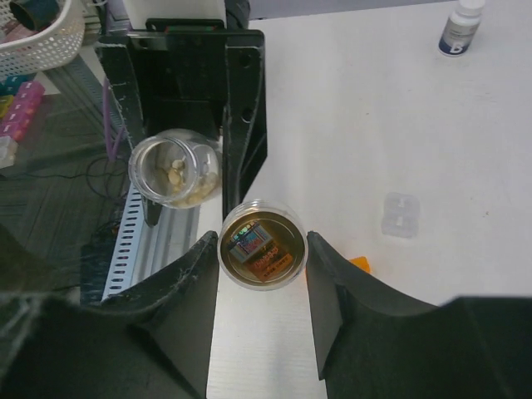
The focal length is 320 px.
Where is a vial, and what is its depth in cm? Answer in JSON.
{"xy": [464, 20], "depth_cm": 52.8}
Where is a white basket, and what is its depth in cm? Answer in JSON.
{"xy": [51, 49], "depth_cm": 68.4}
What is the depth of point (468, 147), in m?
0.492
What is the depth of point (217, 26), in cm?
19.7
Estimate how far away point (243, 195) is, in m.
0.236
